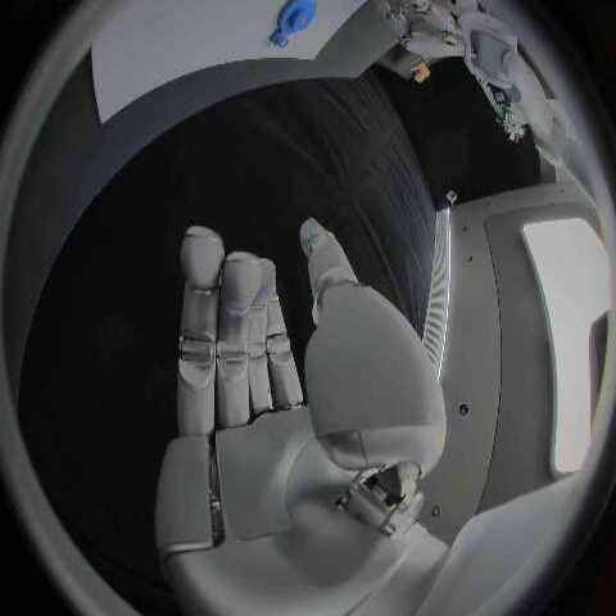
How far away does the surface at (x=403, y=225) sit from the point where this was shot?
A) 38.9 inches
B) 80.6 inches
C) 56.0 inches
C
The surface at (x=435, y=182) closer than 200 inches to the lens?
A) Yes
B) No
A
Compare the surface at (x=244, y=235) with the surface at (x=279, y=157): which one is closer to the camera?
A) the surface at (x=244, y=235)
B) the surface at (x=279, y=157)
A
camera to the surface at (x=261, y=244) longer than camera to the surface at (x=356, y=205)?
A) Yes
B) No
B
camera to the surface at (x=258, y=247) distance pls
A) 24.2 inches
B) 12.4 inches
A
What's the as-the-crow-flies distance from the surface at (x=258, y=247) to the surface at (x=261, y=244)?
0.5 inches
